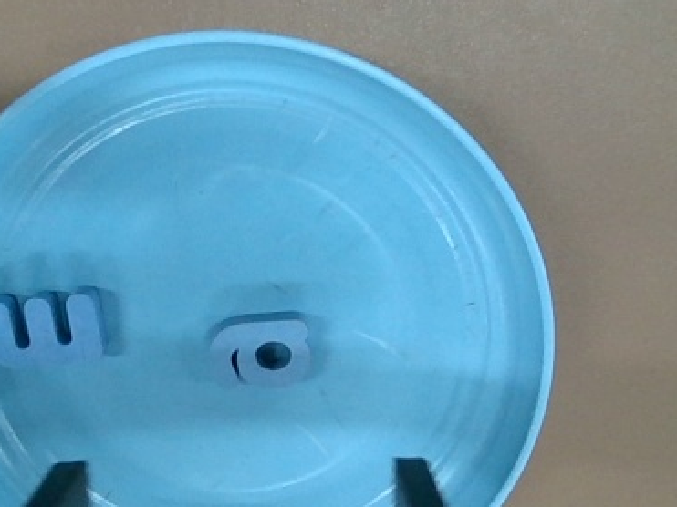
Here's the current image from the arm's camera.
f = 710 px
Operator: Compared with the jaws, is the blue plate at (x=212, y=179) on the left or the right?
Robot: Left, judging by the image.
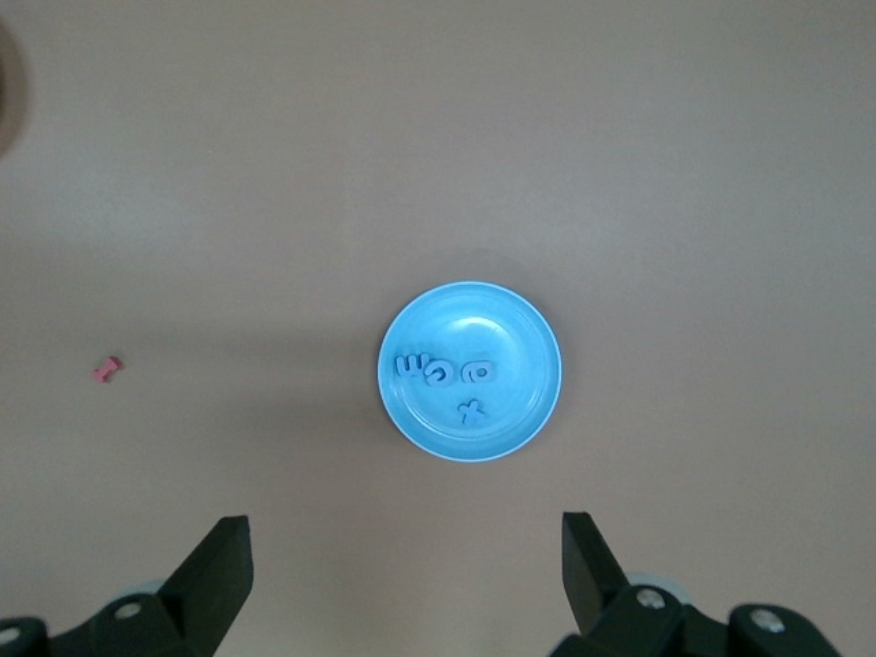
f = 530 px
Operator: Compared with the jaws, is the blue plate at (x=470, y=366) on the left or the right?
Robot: Right, judging by the image.
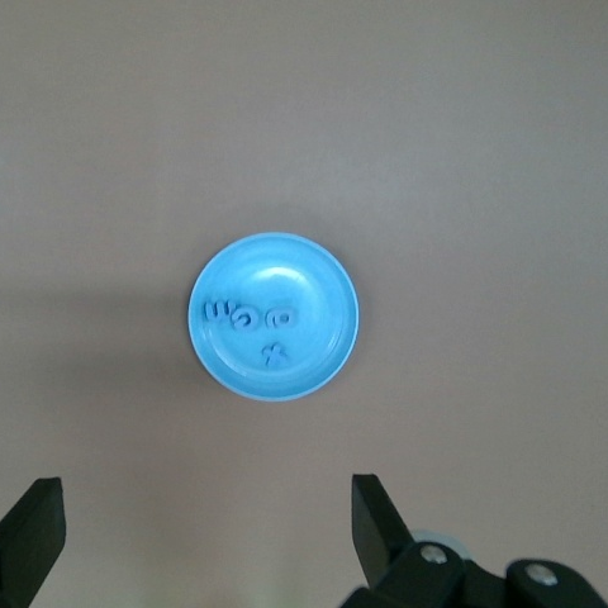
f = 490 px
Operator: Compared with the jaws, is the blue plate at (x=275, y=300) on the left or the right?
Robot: Right, judging by the image.
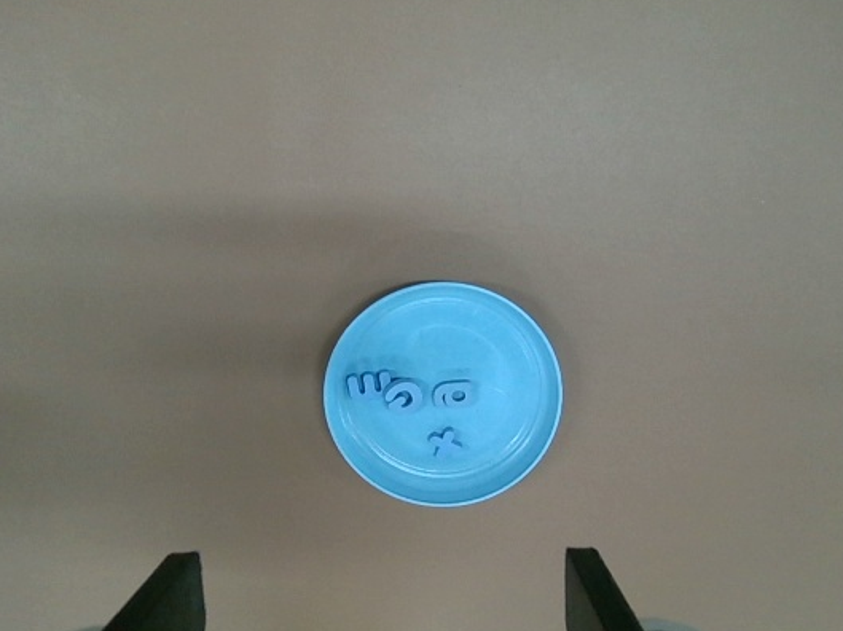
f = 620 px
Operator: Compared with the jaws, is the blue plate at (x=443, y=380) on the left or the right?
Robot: Right, judging by the image.
